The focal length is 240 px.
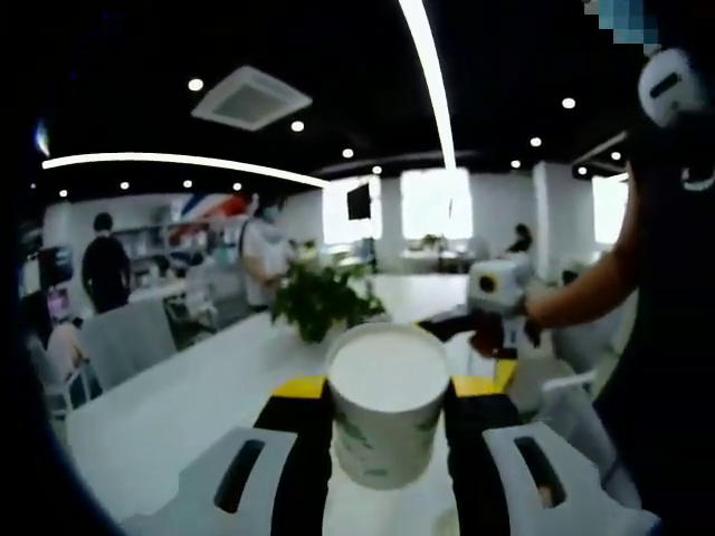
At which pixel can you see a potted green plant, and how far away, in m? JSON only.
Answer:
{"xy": [318, 303], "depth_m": 0.712}

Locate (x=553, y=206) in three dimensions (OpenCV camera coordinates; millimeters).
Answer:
(3337, -1333, 3583)

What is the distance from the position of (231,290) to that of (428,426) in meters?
2.661

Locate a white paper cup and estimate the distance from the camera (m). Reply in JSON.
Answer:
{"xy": [387, 415], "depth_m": 0.073}

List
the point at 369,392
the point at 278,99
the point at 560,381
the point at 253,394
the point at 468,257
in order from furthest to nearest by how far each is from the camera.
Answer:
1. the point at 468,257
2. the point at 278,99
3. the point at 560,381
4. the point at 253,394
5. the point at 369,392

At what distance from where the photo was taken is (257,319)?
1138 millimetres

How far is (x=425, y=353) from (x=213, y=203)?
602.6 centimetres

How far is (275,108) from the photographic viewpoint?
1718mm

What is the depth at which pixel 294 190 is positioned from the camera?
6.314 m

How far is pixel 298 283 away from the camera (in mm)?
755

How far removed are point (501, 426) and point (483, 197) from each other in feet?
17.795

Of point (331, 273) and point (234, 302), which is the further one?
point (234, 302)

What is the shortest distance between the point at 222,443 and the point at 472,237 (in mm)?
5343

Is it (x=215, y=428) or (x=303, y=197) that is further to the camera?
(x=303, y=197)

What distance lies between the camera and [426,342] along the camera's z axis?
0.334ft

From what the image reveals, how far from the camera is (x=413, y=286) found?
5.496 feet

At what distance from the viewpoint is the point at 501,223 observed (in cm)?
464.6

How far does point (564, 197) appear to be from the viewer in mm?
3448

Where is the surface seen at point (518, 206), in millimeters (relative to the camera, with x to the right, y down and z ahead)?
(3009, -1504, 4425)
